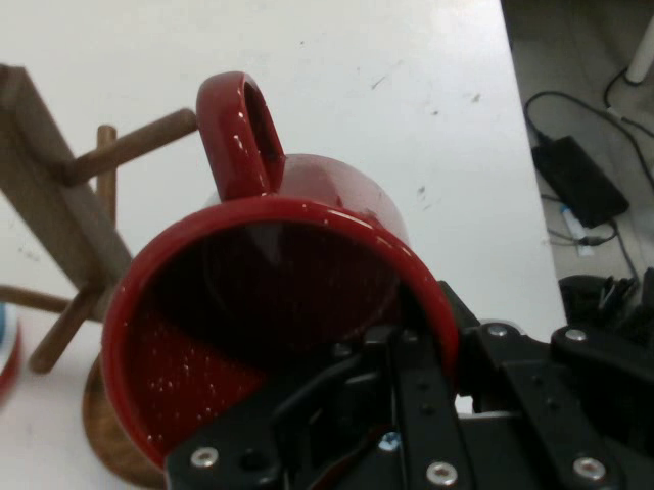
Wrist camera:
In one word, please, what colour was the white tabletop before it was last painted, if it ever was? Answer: Unknown
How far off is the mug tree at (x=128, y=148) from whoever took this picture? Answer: 0.22 meters
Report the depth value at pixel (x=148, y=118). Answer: 0.63 meters
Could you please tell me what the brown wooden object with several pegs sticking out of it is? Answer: A wooden mug tree
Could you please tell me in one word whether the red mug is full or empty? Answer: Empty
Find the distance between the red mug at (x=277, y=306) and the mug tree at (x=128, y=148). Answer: 0.08 meters
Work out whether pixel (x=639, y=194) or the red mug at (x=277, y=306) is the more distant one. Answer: pixel (x=639, y=194)
